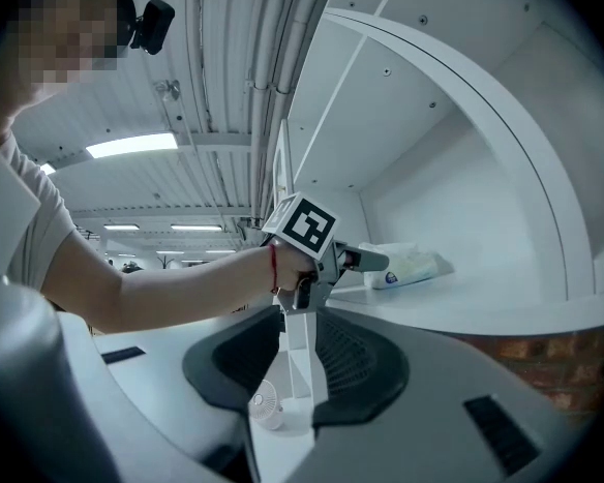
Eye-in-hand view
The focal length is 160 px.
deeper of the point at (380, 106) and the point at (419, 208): The point at (419, 208).
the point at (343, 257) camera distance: 220 mm.
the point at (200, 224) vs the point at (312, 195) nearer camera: The point at (312, 195).
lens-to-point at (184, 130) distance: 1244 mm.
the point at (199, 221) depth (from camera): 3228 mm.
